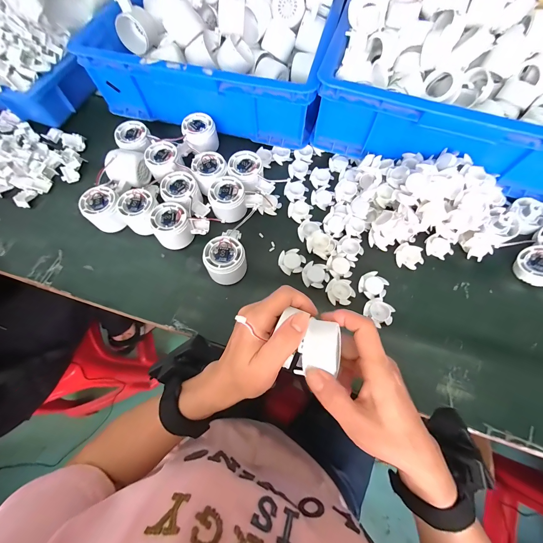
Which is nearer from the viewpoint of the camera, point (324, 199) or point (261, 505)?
point (261, 505)

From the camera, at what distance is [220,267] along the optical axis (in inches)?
14.06

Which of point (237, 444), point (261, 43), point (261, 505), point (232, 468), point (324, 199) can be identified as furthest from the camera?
point (261, 43)

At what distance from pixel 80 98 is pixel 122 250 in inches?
14.52

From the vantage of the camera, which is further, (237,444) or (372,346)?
(237,444)

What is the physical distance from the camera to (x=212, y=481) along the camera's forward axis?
8.37 inches

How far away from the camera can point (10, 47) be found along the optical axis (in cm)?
44.9

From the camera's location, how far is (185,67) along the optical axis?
16.06 inches

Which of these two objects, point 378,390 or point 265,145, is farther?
point 265,145

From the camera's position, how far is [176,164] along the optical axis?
0.439 meters

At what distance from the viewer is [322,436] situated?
0.466 metres

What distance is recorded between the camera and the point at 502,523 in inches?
28.88

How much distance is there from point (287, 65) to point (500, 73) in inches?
14.32

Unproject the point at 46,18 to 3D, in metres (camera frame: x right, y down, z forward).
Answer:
(-0.375, -0.422, 0.438)

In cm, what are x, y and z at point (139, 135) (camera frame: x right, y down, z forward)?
(-22.9, -23.6, 45.6)

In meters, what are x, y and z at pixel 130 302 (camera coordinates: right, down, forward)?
(-0.215, 0.048, 0.401)

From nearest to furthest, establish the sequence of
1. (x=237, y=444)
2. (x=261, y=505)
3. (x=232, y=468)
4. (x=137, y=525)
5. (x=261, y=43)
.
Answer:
(x=137, y=525), (x=261, y=505), (x=232, y=468), (x=237, y=444), (x=261, y=43)

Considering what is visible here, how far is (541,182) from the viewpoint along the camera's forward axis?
0.408m

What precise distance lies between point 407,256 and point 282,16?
49.2 cm

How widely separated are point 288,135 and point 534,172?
392 millimetres

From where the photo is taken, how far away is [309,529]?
202mm

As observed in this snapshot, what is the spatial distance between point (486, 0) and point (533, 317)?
1.569ft
